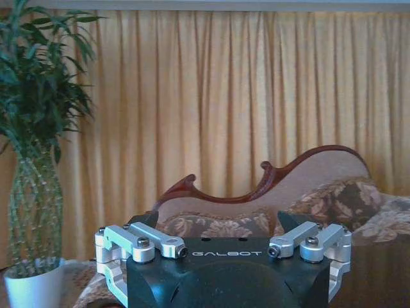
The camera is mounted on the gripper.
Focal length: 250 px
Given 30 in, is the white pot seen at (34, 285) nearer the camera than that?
No.
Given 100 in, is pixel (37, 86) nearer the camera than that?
Yes.
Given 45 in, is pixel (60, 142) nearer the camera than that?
No.
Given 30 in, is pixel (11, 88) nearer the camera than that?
No.
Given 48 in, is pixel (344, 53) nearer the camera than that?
No.
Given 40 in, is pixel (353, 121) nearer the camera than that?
No.
